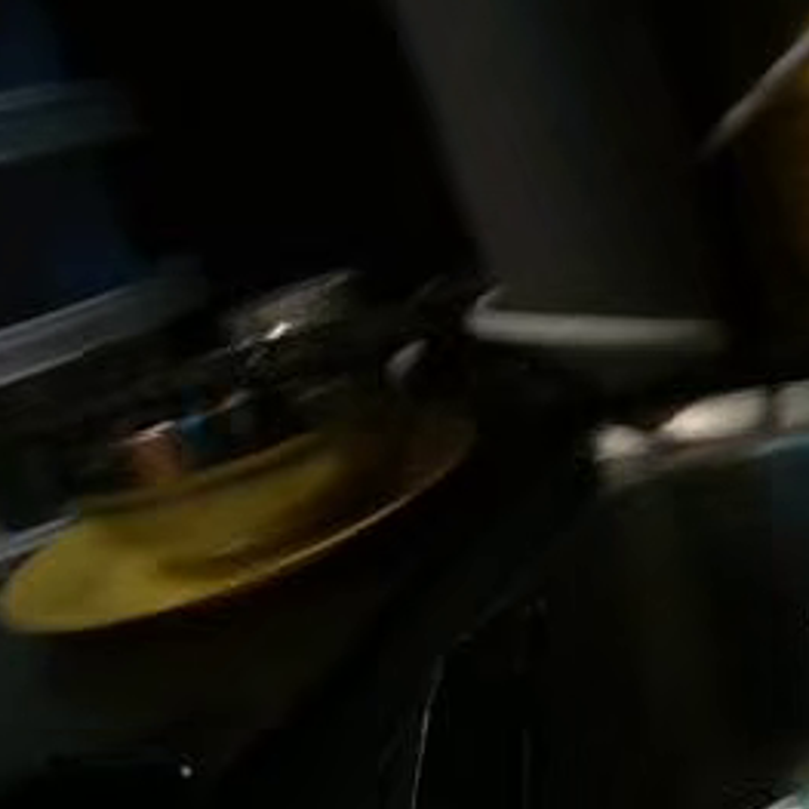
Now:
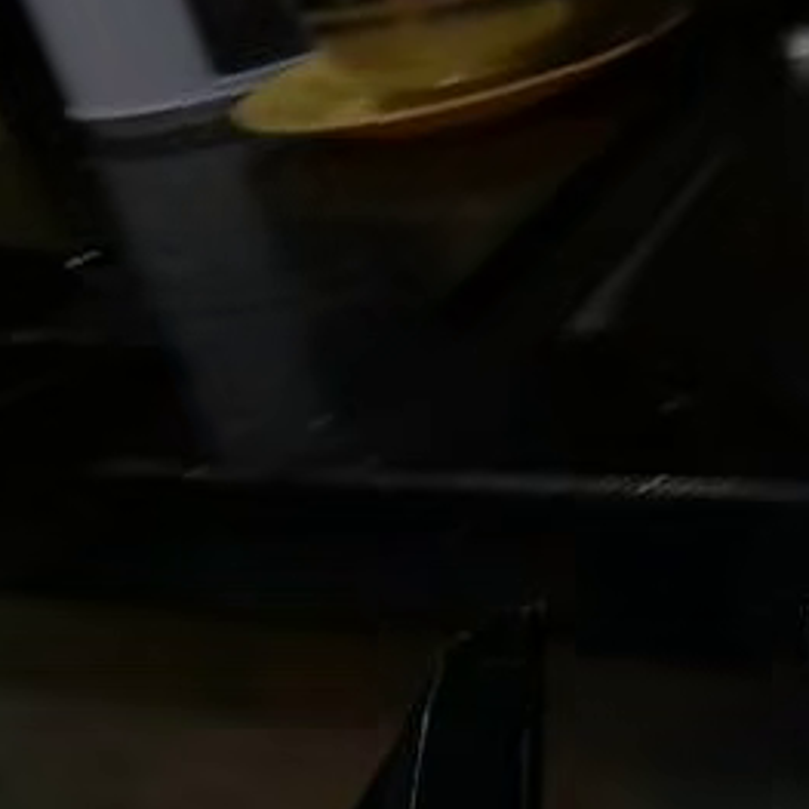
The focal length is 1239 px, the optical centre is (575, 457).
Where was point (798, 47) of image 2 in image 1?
[603, 448]
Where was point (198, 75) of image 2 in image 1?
out of view
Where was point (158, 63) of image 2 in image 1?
out of view
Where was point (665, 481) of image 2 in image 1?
out of view
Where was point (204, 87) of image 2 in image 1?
out of view
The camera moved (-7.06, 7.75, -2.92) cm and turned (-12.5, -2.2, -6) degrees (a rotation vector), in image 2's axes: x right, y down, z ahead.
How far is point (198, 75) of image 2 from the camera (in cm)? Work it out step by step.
Same point in image 1: out of view, so can't triangulate
Depth by eye ≈ 65.8 cm
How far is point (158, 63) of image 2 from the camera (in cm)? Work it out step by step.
Same point in image 1: out of view, so can't triangulate
Depth by eye ≈ 65.8 cm
